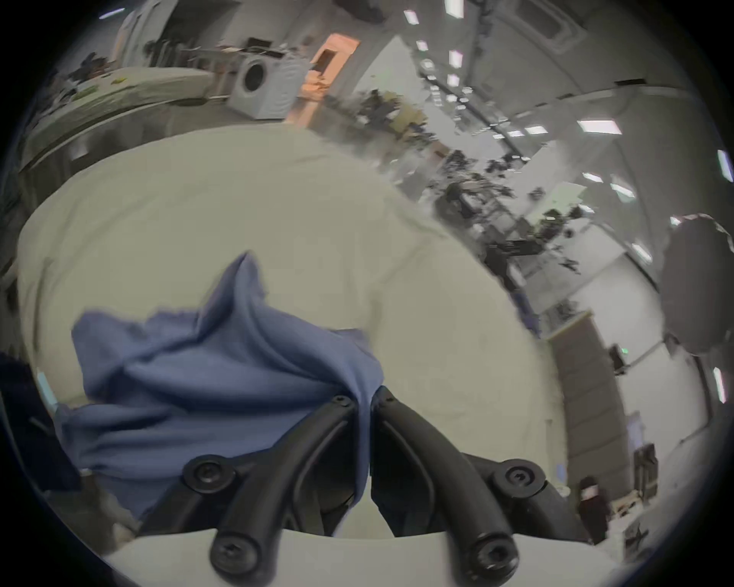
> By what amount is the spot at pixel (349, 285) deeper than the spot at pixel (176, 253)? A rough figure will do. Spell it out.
sixteen centimetres
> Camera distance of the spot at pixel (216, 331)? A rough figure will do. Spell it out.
twenty-one centimetres
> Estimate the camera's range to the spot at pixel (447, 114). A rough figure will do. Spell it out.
four hundred seventy-four centimetres
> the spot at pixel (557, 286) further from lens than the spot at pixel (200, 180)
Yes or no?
yes
